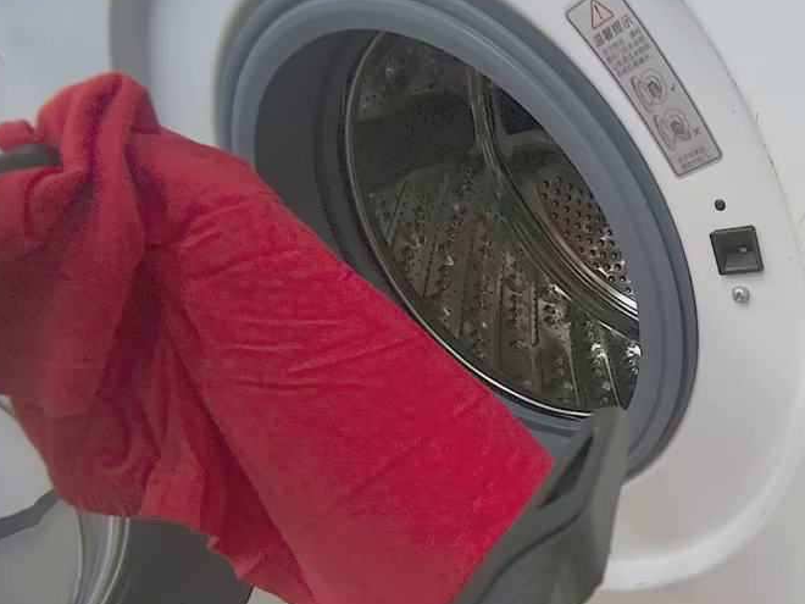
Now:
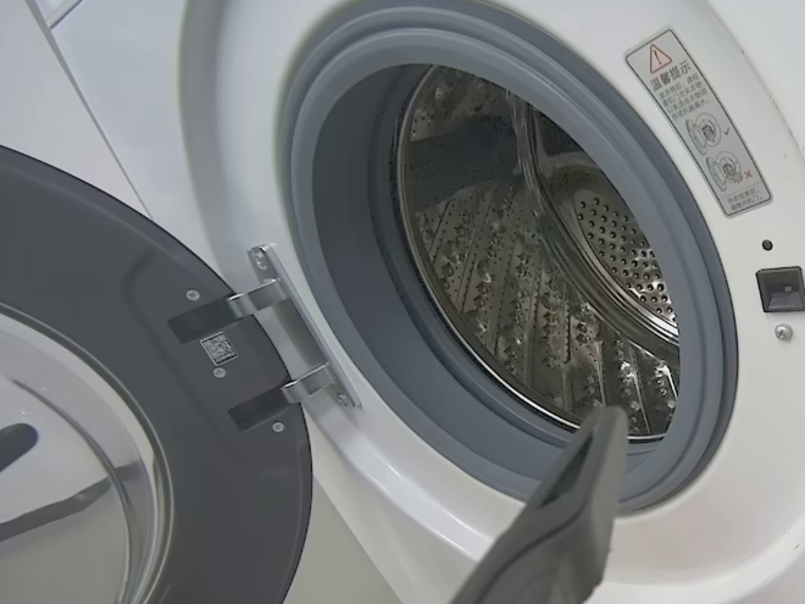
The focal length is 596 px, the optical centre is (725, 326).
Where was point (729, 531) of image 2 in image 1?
[698, 501]
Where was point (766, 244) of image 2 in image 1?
[719, 204]
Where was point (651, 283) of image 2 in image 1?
[618, 263]
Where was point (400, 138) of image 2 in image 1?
[347, 115]
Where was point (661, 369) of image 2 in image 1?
[632, 349]
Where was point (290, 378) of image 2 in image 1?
hidden
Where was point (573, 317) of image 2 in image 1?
[541, 299]
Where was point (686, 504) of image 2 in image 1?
[653, 476]
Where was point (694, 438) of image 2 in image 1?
[657, 409]
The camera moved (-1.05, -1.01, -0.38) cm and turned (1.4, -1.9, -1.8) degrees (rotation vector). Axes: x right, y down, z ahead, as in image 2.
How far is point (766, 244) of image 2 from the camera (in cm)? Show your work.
Match in image 1: (719, 204)
Lens distortion: small
With the camera's turn undone = (719, 204) rotated by (-1.4, 1.9, 1.8) degrees = (742, 219)
Parallax in y = 219 - 244 = -25 px
Pixels from centre = 219 - 326 = -107 px
Depth = (focal length × move down - pixels from centre × move ahead) / parallax = (596 × (-1.01) - (-107) × (-0.38)) / (-25) = (-601.96 - 40.66) / (-25) = -642.62 / (-25) = 25.7 cm
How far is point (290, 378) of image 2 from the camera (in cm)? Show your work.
Match in image 1: hidden, so can't triangulate
Estimated depth ≈ 42.9 cm
